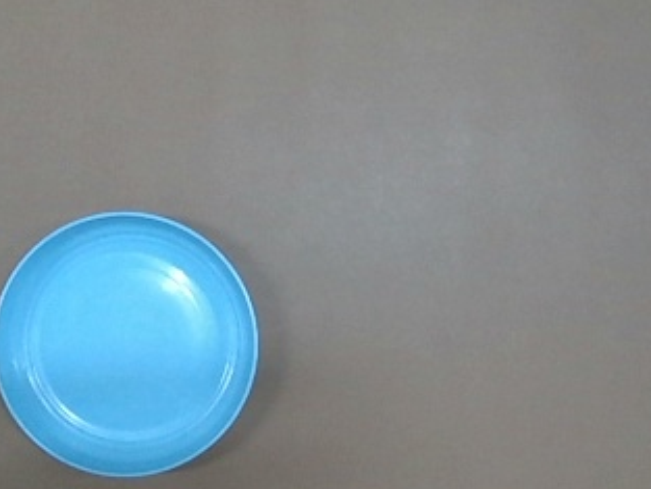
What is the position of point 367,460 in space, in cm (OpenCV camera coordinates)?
(3.2, 16.8, 62.2)

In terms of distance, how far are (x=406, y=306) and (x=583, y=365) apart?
14.6cm

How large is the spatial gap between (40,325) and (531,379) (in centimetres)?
38.1

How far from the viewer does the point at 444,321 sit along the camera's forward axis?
0.628 metres

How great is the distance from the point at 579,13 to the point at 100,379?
0.467 m

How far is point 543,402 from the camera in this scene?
0.631 meters

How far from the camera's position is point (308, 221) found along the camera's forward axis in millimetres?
623

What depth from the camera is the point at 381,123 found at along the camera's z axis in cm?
62.9

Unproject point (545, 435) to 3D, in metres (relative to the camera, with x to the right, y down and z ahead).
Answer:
(0.172, 0.150, 0.631)

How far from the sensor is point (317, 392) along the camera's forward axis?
621 millimetres

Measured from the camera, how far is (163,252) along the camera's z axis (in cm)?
60.9

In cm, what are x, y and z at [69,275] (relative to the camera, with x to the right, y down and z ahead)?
(-19.5, 2.4, 60.6)

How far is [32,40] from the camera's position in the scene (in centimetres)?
61.4

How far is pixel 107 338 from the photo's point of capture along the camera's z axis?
1.991 feet

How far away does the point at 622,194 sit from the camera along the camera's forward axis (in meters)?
0.639

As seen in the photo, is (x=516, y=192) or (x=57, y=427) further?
(x=516, y=192)

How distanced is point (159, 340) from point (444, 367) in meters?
0.221

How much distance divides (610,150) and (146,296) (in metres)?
0.378

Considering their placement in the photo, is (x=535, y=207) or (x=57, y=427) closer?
(x=57, y=427)

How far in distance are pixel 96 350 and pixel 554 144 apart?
38.8 centimetres
